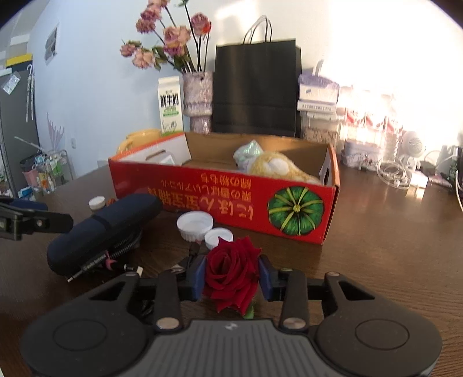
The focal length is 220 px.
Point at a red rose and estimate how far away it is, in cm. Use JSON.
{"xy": [232, 268], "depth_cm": 12.3}
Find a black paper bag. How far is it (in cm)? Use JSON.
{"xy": [256, 92], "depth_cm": 53.9}
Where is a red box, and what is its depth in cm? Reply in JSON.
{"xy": [188, 169], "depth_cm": 24.1}
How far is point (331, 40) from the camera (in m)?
0.446
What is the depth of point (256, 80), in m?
0.523
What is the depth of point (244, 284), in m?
0.122
